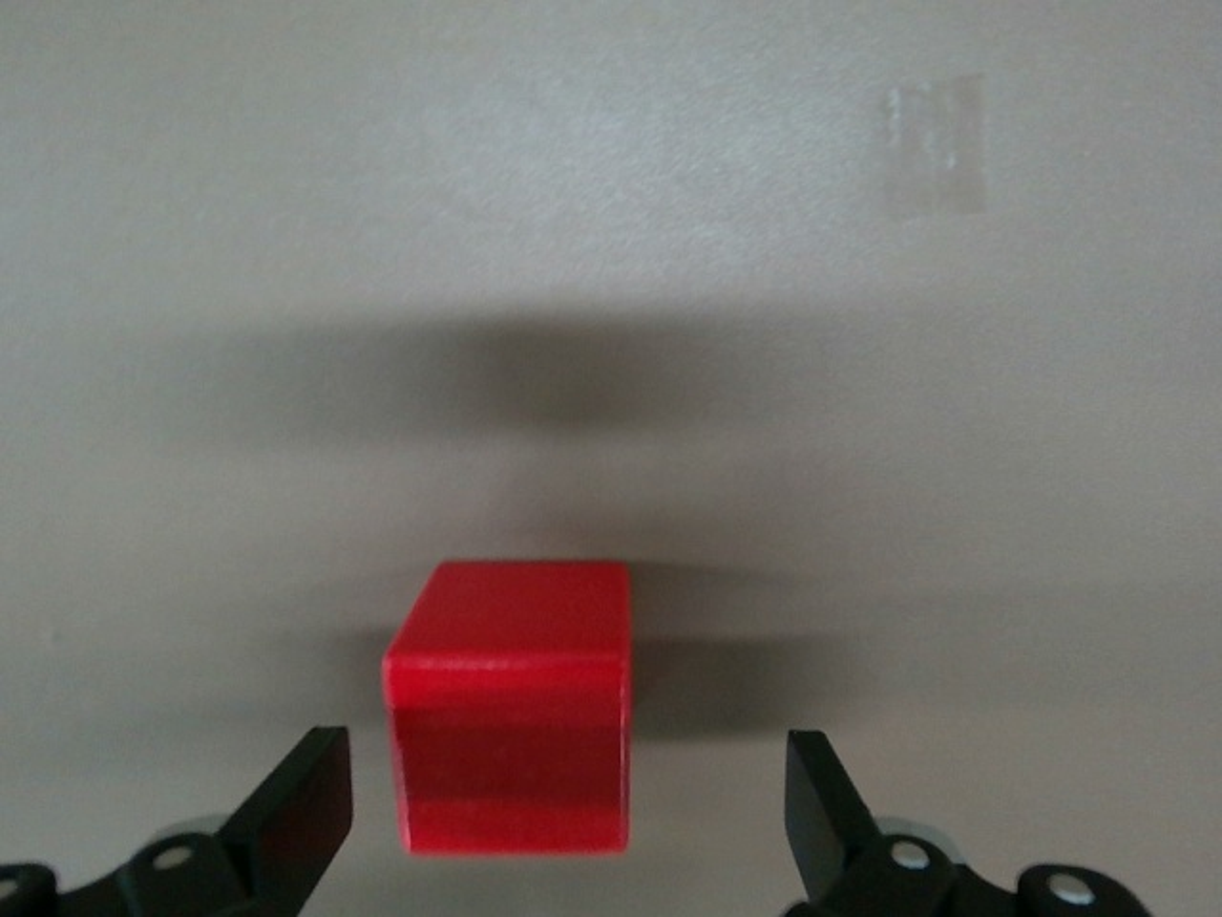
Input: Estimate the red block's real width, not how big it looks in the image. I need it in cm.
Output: Roughly 4.6 cm.
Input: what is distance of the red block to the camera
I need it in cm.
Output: About 13.9 cm from the camera.
